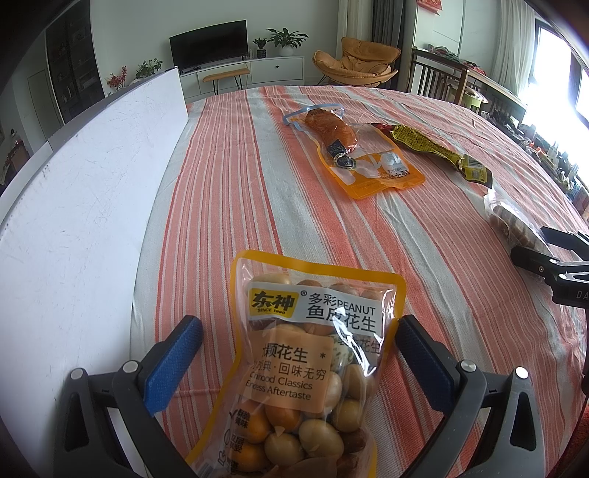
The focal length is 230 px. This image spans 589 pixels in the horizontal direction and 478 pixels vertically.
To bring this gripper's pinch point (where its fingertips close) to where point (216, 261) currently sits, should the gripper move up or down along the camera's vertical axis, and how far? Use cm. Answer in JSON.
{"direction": "up", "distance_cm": 2.9}

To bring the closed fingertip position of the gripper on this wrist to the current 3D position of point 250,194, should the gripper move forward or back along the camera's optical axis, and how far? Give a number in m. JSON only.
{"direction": "forward", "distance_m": 0.041}

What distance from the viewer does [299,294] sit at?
9.4 centimetres

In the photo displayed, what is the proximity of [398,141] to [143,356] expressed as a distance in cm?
30.5

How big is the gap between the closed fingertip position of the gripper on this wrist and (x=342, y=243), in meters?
0.051

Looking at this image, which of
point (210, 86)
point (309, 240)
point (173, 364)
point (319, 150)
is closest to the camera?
point (173, 364)

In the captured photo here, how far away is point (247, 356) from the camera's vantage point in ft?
0.294

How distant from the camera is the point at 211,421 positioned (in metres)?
0.080

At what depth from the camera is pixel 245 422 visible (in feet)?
0.197

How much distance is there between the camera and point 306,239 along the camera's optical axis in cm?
14.3

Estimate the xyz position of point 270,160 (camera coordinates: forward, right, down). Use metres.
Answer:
(0.201, -0.026, -0.087)

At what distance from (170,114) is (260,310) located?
0.908 feet

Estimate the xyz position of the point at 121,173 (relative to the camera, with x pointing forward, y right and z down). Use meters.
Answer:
(0.116, -0.124, -0.056)

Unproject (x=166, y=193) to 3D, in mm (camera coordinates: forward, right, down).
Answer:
(178, -121, -54)

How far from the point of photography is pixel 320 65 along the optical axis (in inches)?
52.64

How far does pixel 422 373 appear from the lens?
0.238ft

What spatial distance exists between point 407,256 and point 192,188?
18.0cm

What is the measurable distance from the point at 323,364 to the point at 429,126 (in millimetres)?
382

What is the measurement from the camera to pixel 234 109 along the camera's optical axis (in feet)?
0.995

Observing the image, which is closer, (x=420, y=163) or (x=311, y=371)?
(x=311, y=371)

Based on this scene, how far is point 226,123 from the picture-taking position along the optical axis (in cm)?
26.7

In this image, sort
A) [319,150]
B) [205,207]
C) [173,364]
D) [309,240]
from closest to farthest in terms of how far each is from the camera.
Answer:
[173,364] → [309,240] → [205,207] → [319,150]

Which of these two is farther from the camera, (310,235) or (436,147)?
(436,147)

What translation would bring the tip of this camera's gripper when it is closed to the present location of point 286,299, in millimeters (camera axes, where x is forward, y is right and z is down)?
(-37, -4, -15)

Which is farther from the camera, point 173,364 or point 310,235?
point 310,235

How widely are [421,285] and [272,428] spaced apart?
112mm

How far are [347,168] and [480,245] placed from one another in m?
0.134
